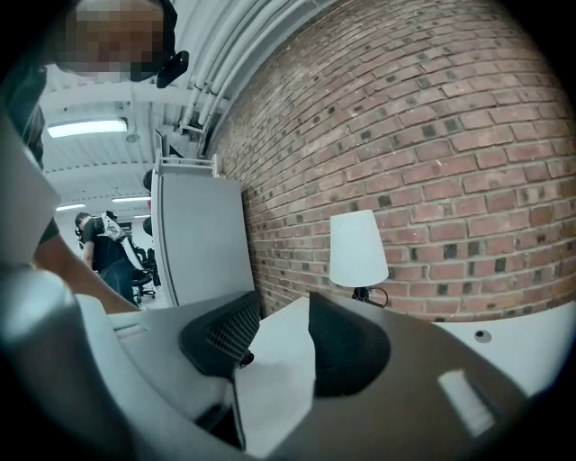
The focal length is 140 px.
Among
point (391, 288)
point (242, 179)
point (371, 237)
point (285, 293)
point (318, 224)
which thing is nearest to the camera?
point (371, 237)

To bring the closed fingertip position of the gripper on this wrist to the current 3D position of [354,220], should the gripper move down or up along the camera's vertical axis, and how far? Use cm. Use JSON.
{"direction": "up", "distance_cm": 6.7}

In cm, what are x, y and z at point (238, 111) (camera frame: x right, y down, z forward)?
(-44.5, -109.5, 102.7)

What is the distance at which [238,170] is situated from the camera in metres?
1.065

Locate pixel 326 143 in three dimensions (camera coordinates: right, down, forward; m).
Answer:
(0.168, -0.336, 0.490)

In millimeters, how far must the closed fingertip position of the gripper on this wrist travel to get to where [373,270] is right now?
267

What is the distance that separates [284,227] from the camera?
0.715 m

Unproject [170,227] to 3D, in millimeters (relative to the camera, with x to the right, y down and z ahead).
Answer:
(-600, 6, 591)

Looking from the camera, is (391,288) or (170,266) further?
(170,266)

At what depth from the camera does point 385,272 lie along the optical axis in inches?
10.72

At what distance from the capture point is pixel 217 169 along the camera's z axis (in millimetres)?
1313

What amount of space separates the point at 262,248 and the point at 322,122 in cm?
78.4

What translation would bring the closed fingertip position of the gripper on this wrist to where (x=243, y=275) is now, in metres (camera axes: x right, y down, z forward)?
(-0.266, 0.274, 0.737)

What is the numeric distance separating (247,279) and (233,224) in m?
0.377

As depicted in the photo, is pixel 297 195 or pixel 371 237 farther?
pixel 297 195

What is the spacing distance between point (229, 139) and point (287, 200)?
3.442ft

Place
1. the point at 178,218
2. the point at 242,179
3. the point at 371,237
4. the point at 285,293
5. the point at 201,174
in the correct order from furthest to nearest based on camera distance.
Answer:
the point at 201,174 → the point at 242,179 → the point at 285,293 → the point at 178,218 → the point at 371,237

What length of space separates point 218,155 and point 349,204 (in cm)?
162.4

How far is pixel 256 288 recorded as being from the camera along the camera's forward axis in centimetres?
101.2

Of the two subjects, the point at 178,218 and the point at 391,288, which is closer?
the point at 391,288

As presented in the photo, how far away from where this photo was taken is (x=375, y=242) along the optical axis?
0.282 meters

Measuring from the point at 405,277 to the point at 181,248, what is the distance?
3.204 feet

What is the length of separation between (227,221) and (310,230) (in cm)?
52.5

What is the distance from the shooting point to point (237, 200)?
0.879 meters

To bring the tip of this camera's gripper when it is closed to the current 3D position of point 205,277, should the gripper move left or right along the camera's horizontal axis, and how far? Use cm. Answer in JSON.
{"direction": "left", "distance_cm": 44.4}

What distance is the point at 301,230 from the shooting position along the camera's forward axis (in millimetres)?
634

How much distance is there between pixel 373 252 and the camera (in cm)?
27.6
